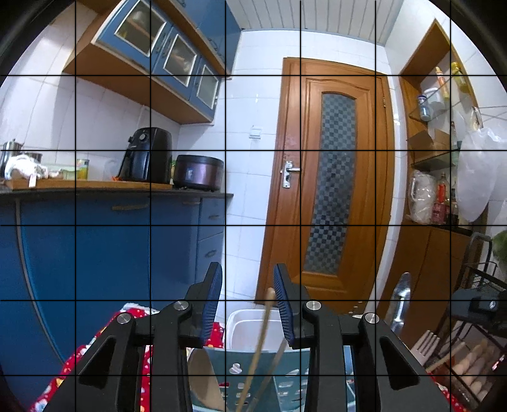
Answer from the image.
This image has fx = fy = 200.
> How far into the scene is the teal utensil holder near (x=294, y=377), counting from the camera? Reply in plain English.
It's about 13.2 cm away.
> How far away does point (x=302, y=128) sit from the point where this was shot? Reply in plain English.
About 119.7 cm from the camera.
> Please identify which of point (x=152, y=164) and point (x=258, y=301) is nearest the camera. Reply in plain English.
The nearer one is point (x=152, y=164).
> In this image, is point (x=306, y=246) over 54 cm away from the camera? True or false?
true
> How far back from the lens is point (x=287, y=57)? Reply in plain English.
115.5 cm, roughly.
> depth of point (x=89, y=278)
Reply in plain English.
38.7 cm or so.
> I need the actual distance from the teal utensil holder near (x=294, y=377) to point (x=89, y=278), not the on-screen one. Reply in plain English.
It comes to 54.5 cm.
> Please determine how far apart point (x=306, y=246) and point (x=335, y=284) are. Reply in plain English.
It comes to 36.6 cm.
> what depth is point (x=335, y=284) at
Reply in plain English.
I'd estimate 124.0 cm.
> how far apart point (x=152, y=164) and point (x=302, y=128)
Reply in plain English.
96.1 cm
